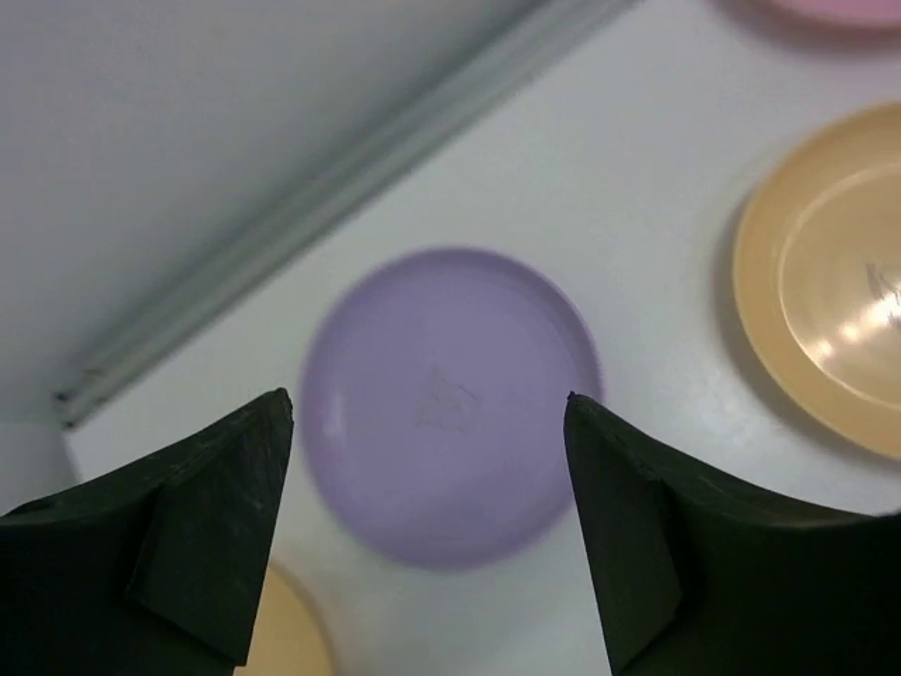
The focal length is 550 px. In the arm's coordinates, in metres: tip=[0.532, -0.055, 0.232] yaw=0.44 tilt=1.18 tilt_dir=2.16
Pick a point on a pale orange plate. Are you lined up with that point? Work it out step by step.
Pale orange plate: at (818, 245)
Going straight down, the gripper lands at: (552, 457)
Gap right in the image: about 0.160 m
Gap up in the image: about 0.115 m
Image right, in the arm's axes = (cos(yaw), sin(yaw)) = (cos(0.44), sin(0.44)) = (0.905, 0.426)
Image up, in the arm's axes = (-sin(yaw), cos(yaw)) = (-0.426, 0.905)
Move = gap right * image right + gap up * image up = 0.160 * (0.905, 0.426) + 0.115 * (-0.426, 0.905) = (0.096, 0.172) m
Target = tip + move = (0.532, -0.055) + (0.096, 0.172) = (0.628, 0.117) m
Length of the move = sqrt(0.096^2 + 0.172^2) = 0.197 m
Lined up (within 0.02 m)? 0.197 >= 0.02, so no
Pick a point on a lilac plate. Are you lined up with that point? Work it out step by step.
Lilac plate: at (445, 365)
Going straight down, the gripper lands at: (552, 457)
Gap right in the image: about -0.065 m
Gap up in the image: about 0.061 m
Image right, in the arm's axes = (cos(yaw), sin(yaw)) = (cos(0.44), sin(0.44)) = (0.905, 0.426)
Image up, in the arm's axes = (-sin(yaw), cos(yaw)) = (-0.426, 0.905)
Move = gap right * image right + gap up * image up = -0.065 * (0.905, 0.426) + 0.061 * (-0.426, 0.905) = (-0.085, 0.028) m
Target = tip + move = (0.532, -0.055) + (-0.085, 0.028) = (0.447, -0.027) m
Length of the move = sqrt((-0.085)^2 + 0.028^2) = 0.089 m
Lined up (within 0.02 m)? 0.089 >= 0.02, so no
